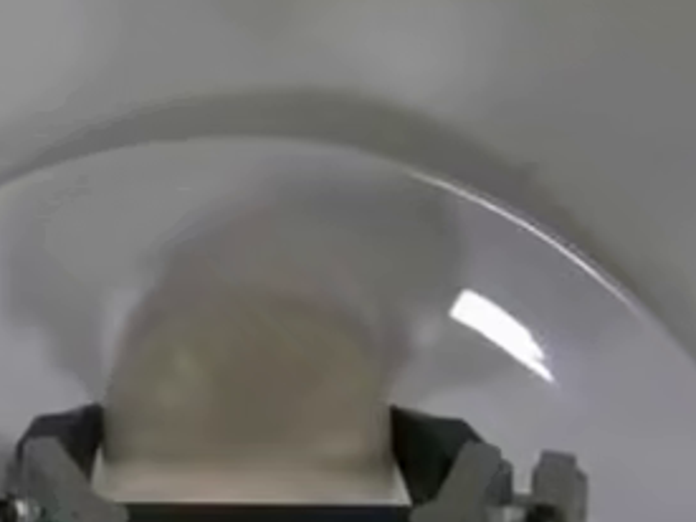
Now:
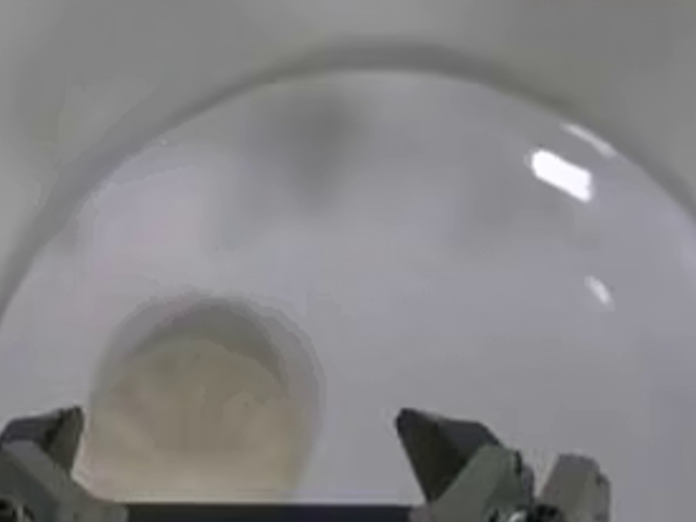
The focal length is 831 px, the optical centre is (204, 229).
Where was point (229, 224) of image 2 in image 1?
[43, 336]
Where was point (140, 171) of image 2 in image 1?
out of view
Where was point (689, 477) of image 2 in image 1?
out of view
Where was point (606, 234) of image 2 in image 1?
[572, 368]
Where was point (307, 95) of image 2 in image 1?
[156, 163]
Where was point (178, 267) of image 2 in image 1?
out of view
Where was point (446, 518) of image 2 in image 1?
on the gripper
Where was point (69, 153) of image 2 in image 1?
out of view
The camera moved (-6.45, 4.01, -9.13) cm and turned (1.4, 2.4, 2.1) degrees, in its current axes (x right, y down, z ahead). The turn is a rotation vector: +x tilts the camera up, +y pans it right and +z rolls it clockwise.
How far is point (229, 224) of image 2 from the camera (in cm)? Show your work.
Match in image 1: (43, 336)
Lens distortion: small
Without the rotation = (43, 336) rotated by (-1.4, -2.4, -2.1) degrees = (10, 364)
Disparity in x = 10 - 229 = -219 px
Pixels from centre = 10 - 204 = -194 px
Depth = (focal length * move right - pixels from centre * move ahead) / disparity = (831 * (-6.45) - (-194) * (-9.13)) / (-219) = (-5359.95 - 1771.22) / (-219) = -7131.17 / (-219) = 32.6 cm
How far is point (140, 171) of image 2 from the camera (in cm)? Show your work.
Match in image 1: out of view, so can't triangulate
Depth ≈ 31.4 cm
